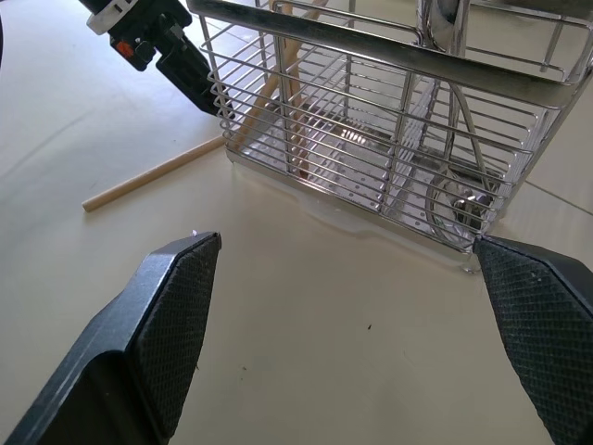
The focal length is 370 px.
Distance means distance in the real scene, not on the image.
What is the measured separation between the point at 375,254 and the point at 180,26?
233mm

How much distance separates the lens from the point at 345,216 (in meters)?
0.28

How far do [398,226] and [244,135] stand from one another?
14.0cm

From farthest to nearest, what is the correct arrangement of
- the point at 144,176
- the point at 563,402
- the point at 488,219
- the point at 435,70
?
the point at 144,176, the point at 488,219, the point at 435,70, the point at 563,402

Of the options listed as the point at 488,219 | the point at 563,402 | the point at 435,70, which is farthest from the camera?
the point at 488,219

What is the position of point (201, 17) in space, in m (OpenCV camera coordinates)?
(-0.057, -0.129, 0.227)

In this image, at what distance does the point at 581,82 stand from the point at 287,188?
20.6 cm

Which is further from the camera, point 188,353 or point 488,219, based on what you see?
point 488,219

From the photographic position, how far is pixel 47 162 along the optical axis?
0.34 meters

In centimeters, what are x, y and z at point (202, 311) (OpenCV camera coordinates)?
(-2.1, 2.1, 8.7)

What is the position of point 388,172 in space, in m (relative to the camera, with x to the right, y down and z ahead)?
(0.060, -0.031, 0.226)

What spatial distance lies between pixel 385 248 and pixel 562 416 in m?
0.20

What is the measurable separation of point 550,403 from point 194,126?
0.36 metres

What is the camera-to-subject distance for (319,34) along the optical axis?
6.80 inches

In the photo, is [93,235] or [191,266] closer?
[191,266]

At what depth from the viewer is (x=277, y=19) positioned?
182 mm

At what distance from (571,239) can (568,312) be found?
255 mm

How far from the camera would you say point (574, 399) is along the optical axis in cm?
6.4

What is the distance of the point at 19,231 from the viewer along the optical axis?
0.29 m

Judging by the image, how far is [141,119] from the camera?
38.1 centimetres

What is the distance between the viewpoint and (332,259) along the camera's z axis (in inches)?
10.36

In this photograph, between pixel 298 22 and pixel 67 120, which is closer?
pixel 298 22

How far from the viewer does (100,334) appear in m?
0.06
